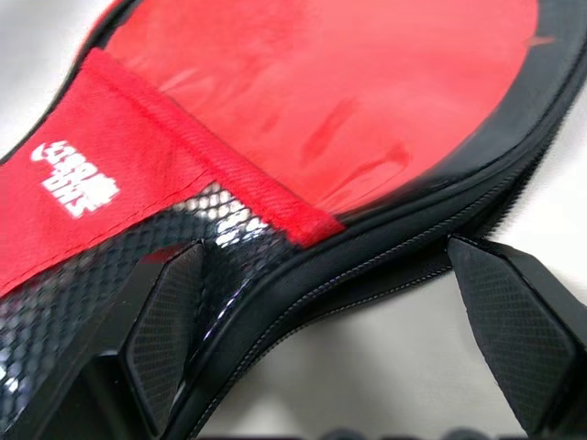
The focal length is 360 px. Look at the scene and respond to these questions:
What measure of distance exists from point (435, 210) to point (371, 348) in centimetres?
4.4

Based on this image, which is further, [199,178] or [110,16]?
[110,16]

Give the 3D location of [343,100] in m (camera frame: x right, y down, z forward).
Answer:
(0.017, -0.038, 0.112)

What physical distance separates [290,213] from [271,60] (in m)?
0.06

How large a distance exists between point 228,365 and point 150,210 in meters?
0.05

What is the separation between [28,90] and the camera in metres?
0.17

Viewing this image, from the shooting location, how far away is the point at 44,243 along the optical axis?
0.11m

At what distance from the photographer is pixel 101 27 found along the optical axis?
0.16m

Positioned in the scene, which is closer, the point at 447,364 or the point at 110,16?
the point at 447,364

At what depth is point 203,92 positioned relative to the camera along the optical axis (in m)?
0.13

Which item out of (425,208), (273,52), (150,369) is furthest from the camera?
(273,52)

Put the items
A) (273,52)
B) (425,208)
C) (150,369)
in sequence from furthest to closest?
(273,52) → (425,208) → (150,369)

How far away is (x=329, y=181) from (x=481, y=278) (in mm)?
47

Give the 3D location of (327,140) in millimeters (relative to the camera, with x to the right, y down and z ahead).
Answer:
(11, -24, 106)

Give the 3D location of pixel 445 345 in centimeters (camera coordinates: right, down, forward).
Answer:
(4.3, 3.4, 10.0)

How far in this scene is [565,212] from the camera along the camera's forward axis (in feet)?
0.34

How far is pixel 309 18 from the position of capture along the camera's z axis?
13.1 centimetres

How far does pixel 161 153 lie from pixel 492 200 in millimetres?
102

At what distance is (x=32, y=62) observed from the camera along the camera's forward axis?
17.8 centimetres

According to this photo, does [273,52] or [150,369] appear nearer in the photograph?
[150,369]

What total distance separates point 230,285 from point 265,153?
44 millimetres

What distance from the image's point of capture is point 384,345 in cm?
10.4

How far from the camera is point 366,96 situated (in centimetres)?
11.2
